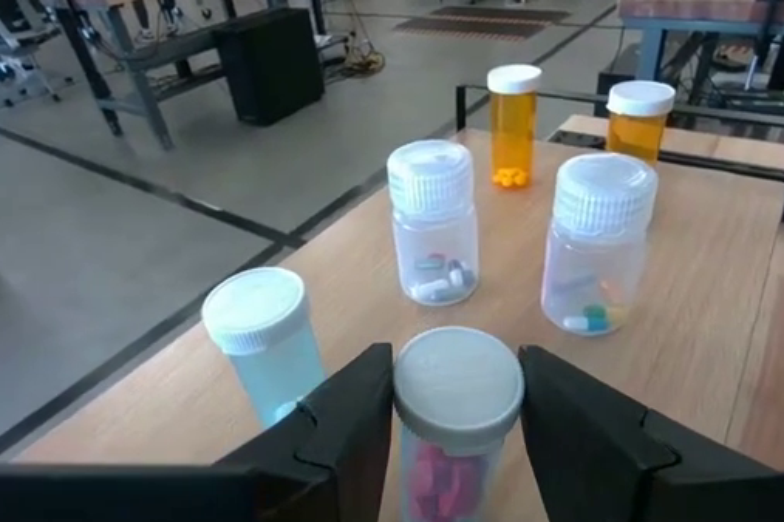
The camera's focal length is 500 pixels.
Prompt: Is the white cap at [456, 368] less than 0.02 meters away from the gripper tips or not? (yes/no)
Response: yes

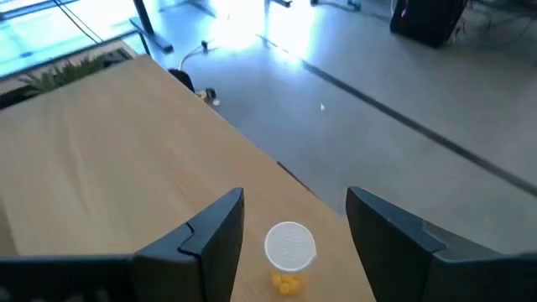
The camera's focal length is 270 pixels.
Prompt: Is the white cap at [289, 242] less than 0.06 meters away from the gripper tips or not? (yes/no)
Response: yes

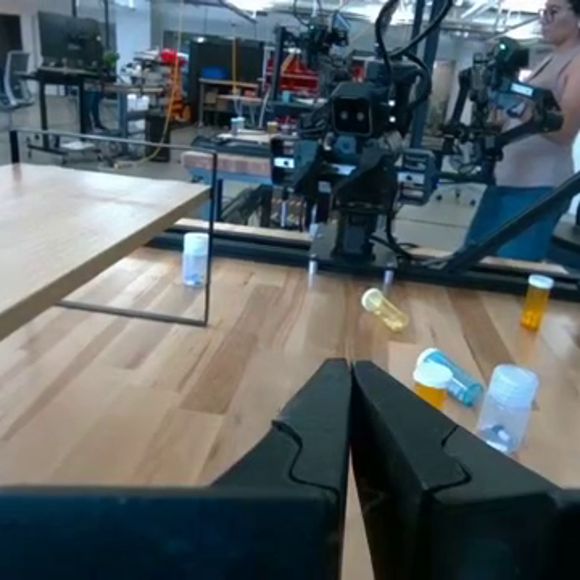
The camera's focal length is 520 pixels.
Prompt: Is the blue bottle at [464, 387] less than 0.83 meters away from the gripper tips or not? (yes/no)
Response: yes

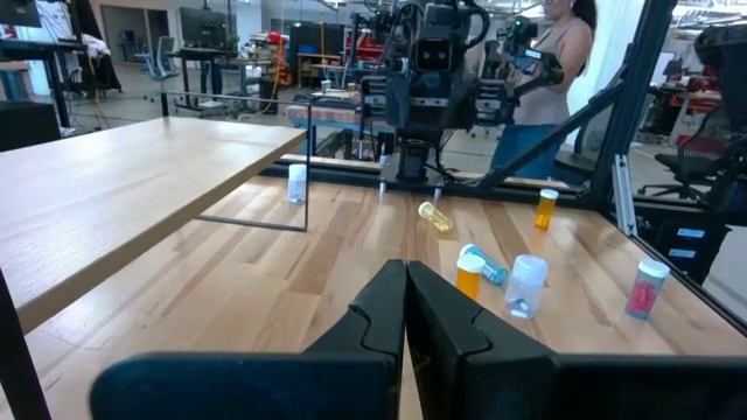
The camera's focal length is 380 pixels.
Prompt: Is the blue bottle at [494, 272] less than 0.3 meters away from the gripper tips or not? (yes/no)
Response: no

